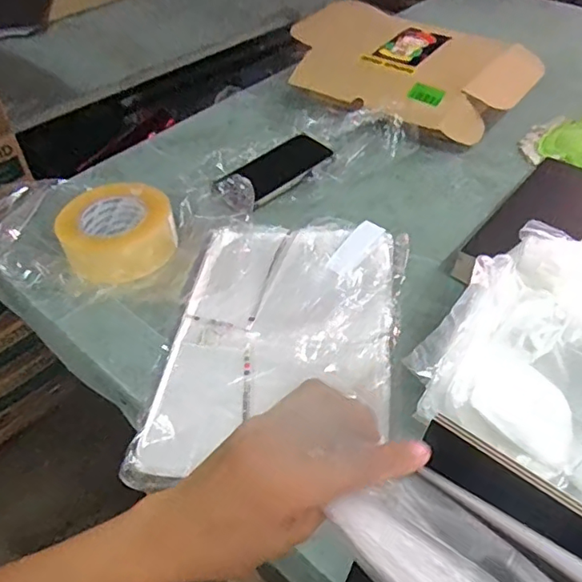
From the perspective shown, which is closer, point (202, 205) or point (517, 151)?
point (202, 205)

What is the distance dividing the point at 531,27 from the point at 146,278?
96.9cm

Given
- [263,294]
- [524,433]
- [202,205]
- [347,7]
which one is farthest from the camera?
[347,7]

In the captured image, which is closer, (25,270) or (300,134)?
(25,270)

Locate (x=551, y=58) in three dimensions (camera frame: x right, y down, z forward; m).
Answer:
(0.476, -0.425, 1.011)

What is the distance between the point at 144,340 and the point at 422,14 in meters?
0.913

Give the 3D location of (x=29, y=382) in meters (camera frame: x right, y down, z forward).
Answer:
(-0.703, 0.246, 1.451)

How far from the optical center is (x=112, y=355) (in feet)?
1.901

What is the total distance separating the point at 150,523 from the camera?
0.872 ft

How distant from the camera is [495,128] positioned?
2.743 ft

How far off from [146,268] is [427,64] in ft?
1.750

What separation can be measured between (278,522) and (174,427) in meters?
0.274

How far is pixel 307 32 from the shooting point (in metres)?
0.939

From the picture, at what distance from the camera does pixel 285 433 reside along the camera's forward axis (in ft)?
0.806

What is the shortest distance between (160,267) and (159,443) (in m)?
0.247

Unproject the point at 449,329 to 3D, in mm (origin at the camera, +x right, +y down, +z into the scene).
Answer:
(123, 30, 419)

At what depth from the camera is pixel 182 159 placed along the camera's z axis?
829 mm

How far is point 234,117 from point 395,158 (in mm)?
300

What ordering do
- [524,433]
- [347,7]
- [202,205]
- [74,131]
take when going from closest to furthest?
[524,433], [202,205], [347,7], [74,131]

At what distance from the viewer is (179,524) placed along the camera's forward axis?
257 millimetres

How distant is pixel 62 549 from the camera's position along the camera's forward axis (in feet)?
0.946

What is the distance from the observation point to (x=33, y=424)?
1.530 m

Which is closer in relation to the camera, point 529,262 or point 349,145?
point 529,262
